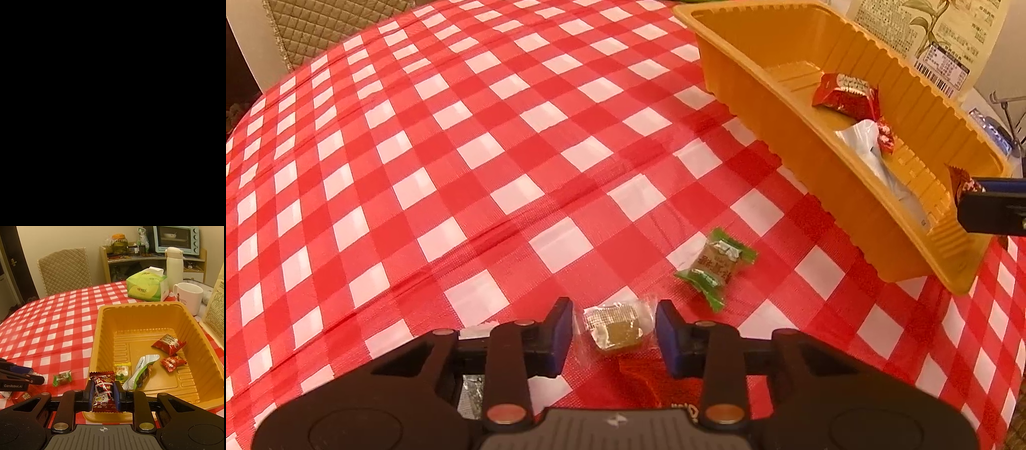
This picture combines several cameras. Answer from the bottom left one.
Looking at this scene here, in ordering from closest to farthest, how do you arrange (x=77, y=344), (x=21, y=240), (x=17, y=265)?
(x=77, y=344) → (x=21, y=240) → (x=17, y=265)

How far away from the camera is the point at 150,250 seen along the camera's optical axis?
1.104 metres

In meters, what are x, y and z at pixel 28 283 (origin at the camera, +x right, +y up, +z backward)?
(-1.815, 1.242, -2.687)

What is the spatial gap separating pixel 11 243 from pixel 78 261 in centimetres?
247.4

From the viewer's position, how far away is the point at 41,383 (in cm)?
25.1

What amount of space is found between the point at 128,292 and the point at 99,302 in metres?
0.115

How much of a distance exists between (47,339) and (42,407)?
0.371 m

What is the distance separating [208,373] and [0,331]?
2.359 ft

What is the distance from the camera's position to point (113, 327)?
0.368 meters

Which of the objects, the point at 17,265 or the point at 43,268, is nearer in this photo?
the point at 43,268

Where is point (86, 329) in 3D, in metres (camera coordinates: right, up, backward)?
(-0.071, 0.024, -0.410)

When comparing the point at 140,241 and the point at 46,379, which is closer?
the point at 46,379

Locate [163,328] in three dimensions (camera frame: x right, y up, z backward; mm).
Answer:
(134, 25, -367)

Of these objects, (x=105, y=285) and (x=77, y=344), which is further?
(x=105, y=285)

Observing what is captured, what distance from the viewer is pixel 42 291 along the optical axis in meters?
1.375

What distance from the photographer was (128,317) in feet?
1.177

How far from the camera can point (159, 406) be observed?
0.259ft

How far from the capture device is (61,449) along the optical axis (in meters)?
0.039

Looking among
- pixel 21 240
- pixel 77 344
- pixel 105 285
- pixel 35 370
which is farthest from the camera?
pixel 21 240

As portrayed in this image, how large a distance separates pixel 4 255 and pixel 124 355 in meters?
3.443

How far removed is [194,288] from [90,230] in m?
1.164

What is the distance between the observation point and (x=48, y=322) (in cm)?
47.8

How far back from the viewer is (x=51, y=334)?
418 mm
